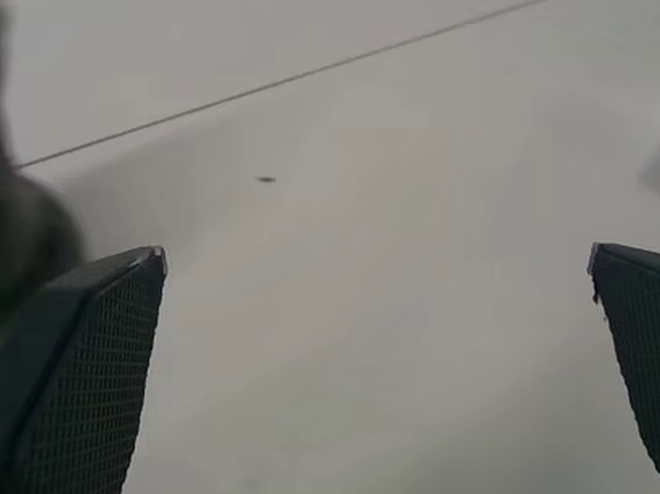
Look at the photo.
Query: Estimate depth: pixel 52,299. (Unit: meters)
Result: 0.075
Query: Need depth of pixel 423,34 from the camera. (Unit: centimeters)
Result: 33.3
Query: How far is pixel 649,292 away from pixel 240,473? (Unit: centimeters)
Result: 11.0
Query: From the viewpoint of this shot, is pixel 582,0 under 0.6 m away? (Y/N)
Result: Y
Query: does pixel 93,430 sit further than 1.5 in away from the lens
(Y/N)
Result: Y
